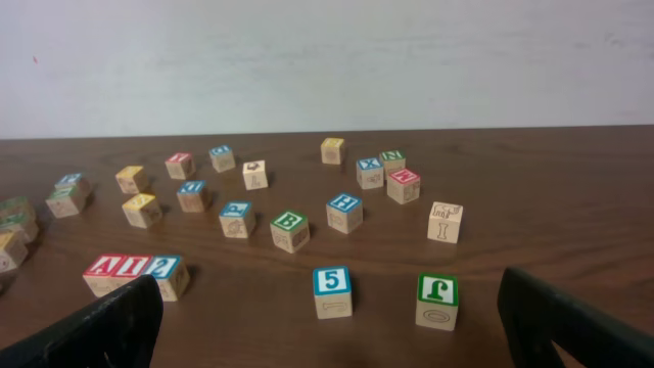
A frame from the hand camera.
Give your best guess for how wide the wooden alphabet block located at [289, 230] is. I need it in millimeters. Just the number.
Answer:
40
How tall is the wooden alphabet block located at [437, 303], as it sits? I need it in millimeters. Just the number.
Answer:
31
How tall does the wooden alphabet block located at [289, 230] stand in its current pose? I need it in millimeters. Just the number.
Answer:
31
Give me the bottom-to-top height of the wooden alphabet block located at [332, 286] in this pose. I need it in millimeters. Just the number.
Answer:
31
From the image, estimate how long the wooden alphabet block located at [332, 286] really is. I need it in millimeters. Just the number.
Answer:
42
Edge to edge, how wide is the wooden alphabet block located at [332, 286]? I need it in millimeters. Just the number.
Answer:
30
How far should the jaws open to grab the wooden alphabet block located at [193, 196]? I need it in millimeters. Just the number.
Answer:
39
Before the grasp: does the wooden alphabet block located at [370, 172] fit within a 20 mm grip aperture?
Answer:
no
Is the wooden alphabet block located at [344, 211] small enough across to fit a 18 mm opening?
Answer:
no
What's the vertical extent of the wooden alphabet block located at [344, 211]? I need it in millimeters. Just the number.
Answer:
32
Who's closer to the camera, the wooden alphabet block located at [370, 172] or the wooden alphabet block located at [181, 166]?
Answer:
wooden alphabet block located at [370, 172]
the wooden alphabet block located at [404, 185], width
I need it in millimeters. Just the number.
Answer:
38
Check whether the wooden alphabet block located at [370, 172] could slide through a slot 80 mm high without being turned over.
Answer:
yes
